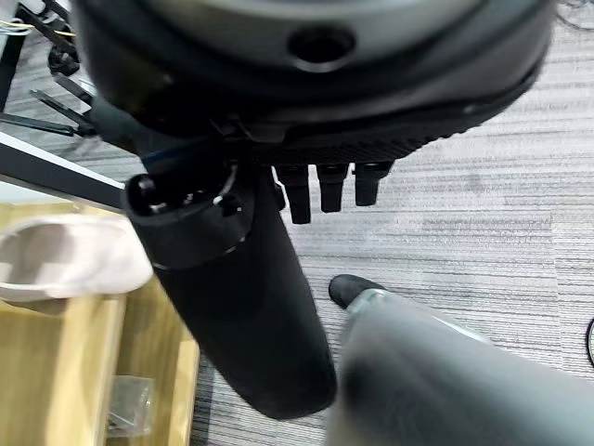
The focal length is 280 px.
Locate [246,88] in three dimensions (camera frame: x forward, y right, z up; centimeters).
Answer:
(4.6, -0.8, 2.3)

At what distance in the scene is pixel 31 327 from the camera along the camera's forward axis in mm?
359

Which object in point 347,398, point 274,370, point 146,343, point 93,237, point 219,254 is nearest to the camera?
point 219,254

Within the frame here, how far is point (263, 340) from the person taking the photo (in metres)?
0.080

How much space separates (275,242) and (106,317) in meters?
0.354

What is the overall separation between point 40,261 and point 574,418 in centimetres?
44.9

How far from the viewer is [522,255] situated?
50.2cm

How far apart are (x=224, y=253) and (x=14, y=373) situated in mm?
482

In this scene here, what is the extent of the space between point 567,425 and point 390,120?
8.4 cm

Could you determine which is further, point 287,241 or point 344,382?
point 344,382

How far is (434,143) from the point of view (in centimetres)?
57.0

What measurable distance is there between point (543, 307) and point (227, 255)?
24.27 inches

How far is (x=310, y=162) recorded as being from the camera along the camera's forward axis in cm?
7.2

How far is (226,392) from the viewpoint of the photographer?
1.843 ft

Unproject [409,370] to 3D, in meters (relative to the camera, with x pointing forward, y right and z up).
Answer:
(0.121, 0.049, -0.061)

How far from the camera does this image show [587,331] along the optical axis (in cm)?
45.5

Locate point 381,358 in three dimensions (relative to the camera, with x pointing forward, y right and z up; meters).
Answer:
(0.131, 0.040, -0.060)

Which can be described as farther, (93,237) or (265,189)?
(93,237)

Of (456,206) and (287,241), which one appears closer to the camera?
(287,241)

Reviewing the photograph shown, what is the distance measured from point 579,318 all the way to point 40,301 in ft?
2.672

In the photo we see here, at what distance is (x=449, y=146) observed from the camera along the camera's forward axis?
56.4 cm

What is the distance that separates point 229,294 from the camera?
0.069 m

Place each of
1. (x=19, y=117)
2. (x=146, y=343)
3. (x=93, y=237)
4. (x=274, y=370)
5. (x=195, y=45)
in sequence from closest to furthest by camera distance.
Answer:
(x=195, y=45) → (x=274, y=370) → (x=93, y=237) → (x=146, y=343) → (x=19, y=117)
